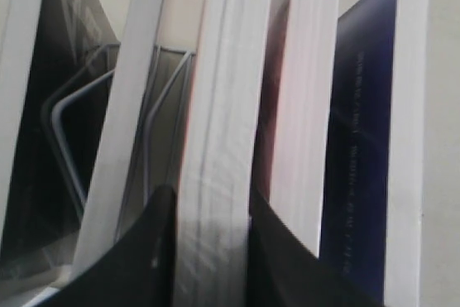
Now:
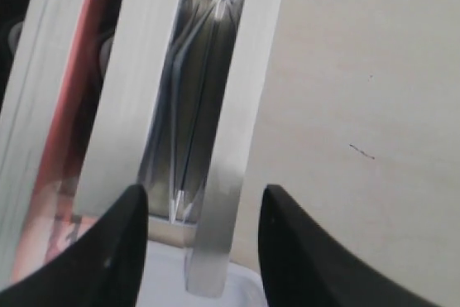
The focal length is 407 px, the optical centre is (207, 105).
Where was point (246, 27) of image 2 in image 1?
[397, 121]
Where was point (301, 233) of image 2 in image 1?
on the gripper
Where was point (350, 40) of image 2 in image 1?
hidden
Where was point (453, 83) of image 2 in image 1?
out of view
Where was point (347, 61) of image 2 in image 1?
hidden
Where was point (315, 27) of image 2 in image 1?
hidden
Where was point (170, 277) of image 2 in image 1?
out of view
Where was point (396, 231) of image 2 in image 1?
[451, 287]
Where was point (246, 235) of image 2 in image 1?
hidden
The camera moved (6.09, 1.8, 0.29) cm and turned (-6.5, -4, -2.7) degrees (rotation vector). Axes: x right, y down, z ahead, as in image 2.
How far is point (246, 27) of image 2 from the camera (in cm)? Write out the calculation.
Match in image 1: (397, 121)
Lens distortion: small
Without the rotation = (397, 121) rotated by (6.5, 4, 2.7) degrees = (433, 84)
Shift in x = 433 − 246 = 187 px
Pixels from centre = 433 − 207 = 226 px
Depth = (focal length × move right − pixels from centre × move ahead) / shift = (407 × 6.09 − 226 × 0.29) / 187 = (2478.63 − 65.54) / 187 = 2413.09 / 187 = 12.9 cm
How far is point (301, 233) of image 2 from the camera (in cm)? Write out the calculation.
Match in image 1: it moves with the camera, so can't triangulate
Depth by eye ≈ 9.1 cm
